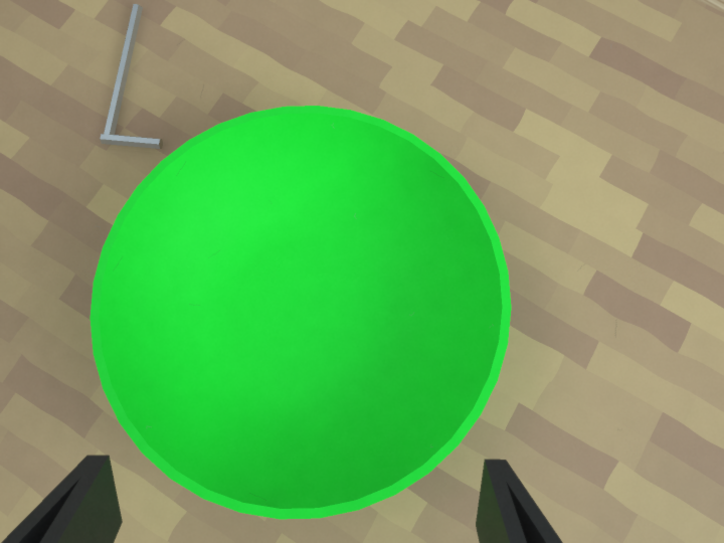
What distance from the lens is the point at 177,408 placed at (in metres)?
0.206

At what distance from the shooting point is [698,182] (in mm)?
244

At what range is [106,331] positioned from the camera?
198 mm

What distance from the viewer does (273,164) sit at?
0.749ft

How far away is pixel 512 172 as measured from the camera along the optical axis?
0.807 feet

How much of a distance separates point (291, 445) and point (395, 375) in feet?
0.148

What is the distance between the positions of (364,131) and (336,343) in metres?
0.080

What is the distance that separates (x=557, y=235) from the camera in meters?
0.239

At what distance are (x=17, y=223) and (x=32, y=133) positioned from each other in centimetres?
4.1

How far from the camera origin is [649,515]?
21.3 centimetres

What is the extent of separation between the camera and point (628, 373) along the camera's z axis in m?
0.225

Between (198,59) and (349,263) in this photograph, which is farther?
(198,59)

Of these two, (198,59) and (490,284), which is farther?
(198,59)

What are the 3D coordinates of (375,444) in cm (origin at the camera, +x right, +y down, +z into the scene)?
(0.5, 5.9, 20.4)

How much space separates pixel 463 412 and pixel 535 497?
53mm

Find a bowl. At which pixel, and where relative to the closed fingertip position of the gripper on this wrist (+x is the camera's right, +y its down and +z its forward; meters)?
[301, 312], offset (-0.011, -0.028, 0.111)

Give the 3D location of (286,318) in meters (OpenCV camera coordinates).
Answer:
(-0.029, 0.018, 0.228)

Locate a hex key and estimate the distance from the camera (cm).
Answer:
(120,89), 25.4 cm

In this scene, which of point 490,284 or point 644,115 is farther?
point 644,115
